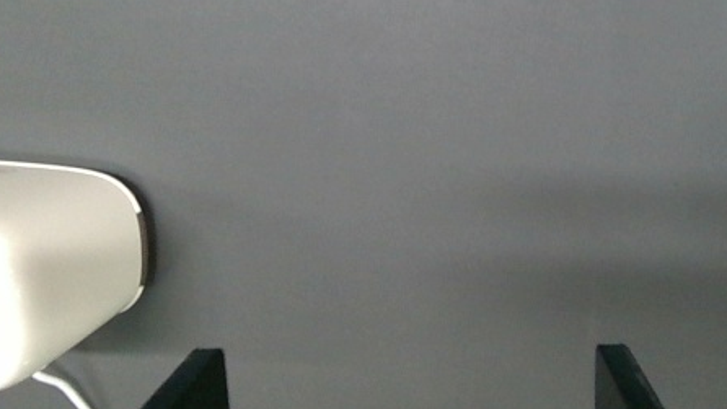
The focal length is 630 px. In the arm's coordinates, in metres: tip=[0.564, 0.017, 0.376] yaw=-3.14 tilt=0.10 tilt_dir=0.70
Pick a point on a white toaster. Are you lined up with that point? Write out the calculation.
White toaster: pixel (25, 272)
Where the gripper would land: (475, 154)
Offset right in the picture ~ -0.301 m
Offset up in the picture ~ -0.058 m
Picture right, in the arm's axes = (cos(yaw), sin(yaw)) = (cos(-3.14), sin(-3.14)) = (-1.000, -0.002)
Picture up, in the arm's axes = (-sin(yaw), cos(yaw)) = (0.002, -1.000)
Move = offset right * picture right + offset up * picture up = -0.301 * (-1.000, -0.002) + (-0.058) * (0.002, -1.000) = (0.301, 0.059) m
Goal = tip + move = (0.564, 0.017) + (0.301, 0.059) = (0.865, 0.076) m
Distance to move = sqrt(0.301**2 + 0.059**2) = 0.307 m
Lined up (within 0.02 m)? 0.307 >= 0.02, so no
